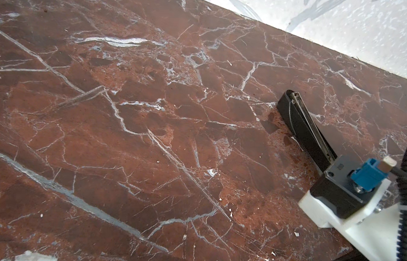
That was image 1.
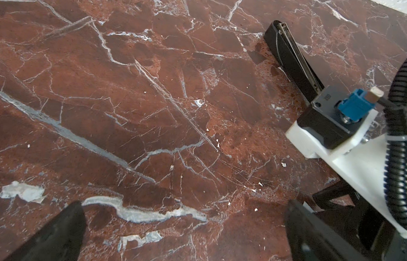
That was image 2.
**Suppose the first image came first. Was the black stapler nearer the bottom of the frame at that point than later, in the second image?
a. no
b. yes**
b

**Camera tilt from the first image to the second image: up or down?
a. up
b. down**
b

